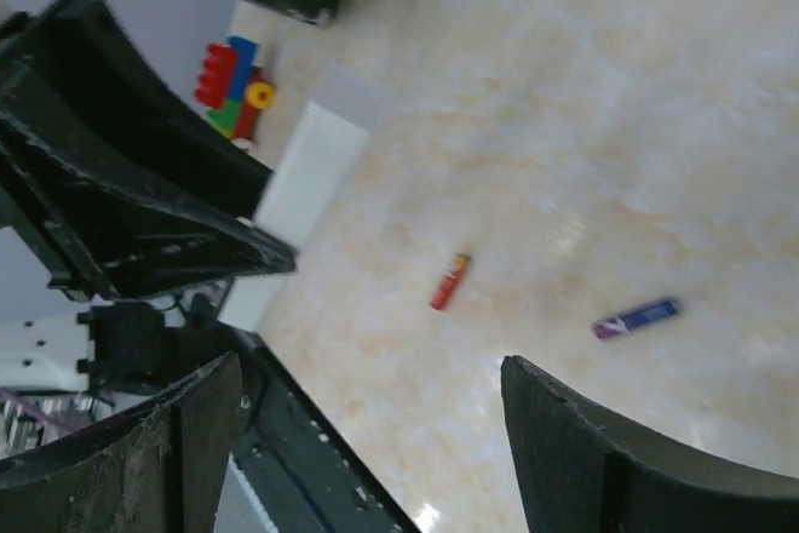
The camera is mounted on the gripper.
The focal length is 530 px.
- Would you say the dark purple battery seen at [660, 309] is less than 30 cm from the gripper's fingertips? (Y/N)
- Y
